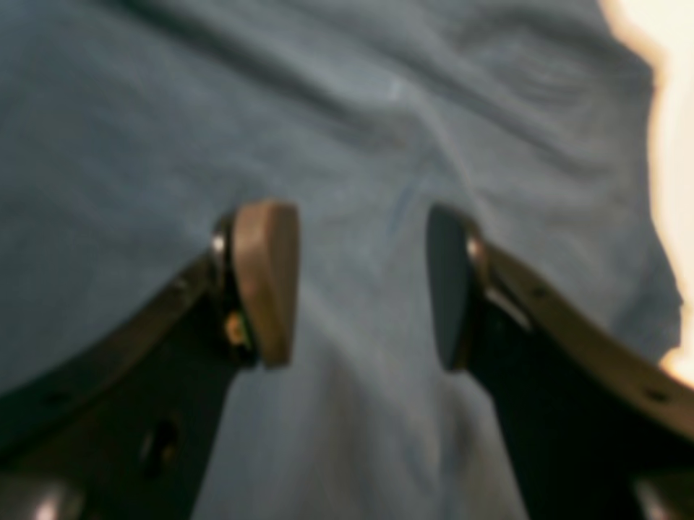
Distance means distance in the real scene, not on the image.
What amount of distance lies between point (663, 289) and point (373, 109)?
0.631ft

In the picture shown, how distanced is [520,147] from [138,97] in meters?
0.193

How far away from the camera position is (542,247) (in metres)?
0.207

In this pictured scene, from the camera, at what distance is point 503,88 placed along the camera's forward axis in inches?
8.62

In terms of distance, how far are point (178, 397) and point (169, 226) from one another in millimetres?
120

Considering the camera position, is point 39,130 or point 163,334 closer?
point 163,334

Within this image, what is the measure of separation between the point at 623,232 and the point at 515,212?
0.069 metres

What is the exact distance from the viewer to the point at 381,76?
20.4 centimetres

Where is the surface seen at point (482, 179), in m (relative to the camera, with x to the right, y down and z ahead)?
(0.072, -0.043, 0.208)

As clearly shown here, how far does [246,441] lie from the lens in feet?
0.543

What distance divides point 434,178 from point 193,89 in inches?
4.88

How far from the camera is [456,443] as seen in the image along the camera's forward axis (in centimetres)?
18.3

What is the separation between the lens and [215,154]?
186mm

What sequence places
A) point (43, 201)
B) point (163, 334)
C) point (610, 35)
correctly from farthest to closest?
point (610, 35) > point (43, 201) > point (163, 334)

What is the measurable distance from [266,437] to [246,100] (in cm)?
15.5

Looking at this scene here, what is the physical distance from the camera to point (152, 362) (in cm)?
6.6

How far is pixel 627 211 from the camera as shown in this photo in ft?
0.729

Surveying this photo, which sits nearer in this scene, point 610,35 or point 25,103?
point 25,103

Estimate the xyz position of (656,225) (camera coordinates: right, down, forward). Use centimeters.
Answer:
(18.2, -2.0, 22.5)

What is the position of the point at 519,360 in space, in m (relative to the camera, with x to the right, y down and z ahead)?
(0.032, 0.019, 0.073)

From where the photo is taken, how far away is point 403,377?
0.602 ft

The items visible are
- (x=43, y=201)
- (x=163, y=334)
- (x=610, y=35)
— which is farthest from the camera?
(x=610, y=35)

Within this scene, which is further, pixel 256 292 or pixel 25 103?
pixel 25 103
